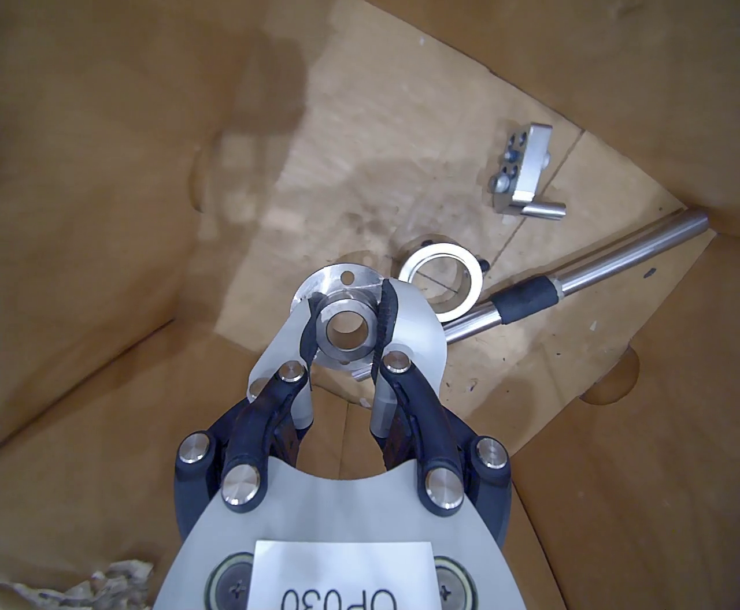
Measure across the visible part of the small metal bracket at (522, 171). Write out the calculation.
True size ≈ 4.2 cm
Edge pixels: (516, 132), (530, 216)
Size in pixels = √((530 - 516)² + (216 - 132)²) = 85 px
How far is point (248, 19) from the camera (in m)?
0.122
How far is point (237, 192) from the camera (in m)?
0.159
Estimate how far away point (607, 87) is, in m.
0.094
